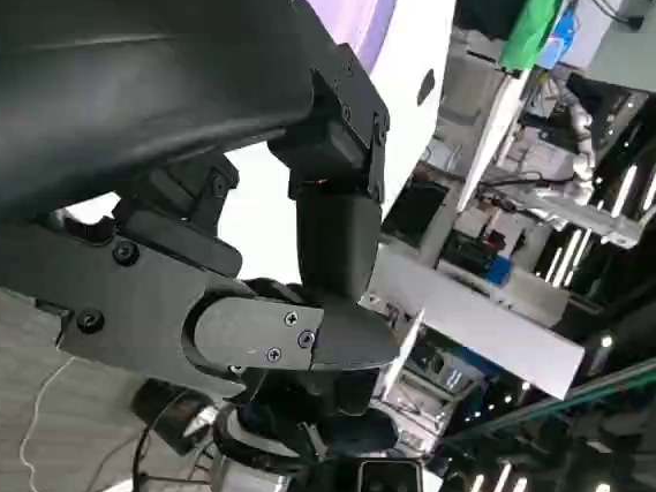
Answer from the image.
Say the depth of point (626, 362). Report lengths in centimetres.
394.9 cm
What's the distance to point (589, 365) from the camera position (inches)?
171.2 in
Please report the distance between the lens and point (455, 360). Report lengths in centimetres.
481.8 cm
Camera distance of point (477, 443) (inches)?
193.8 in
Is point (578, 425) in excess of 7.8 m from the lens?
No
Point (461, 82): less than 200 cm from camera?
No
